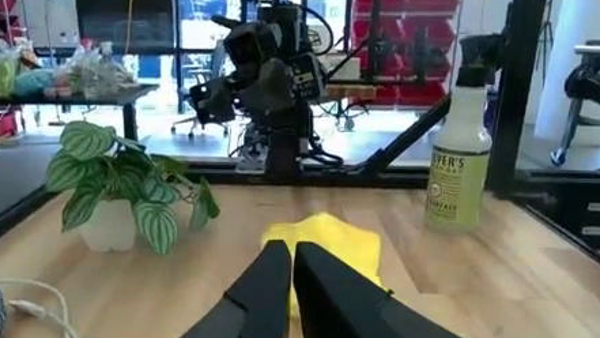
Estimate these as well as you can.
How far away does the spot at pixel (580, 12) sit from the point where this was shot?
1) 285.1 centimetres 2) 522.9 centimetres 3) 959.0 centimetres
1)
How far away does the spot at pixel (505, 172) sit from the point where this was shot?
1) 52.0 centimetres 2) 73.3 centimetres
2)
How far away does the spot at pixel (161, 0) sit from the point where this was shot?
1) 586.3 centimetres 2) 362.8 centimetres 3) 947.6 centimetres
2)
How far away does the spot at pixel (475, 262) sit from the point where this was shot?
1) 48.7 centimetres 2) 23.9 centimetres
1)
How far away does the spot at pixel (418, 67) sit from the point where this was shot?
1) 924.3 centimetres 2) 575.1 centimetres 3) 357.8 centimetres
3)
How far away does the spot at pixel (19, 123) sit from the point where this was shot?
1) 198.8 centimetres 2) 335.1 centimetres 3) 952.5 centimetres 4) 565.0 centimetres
2)
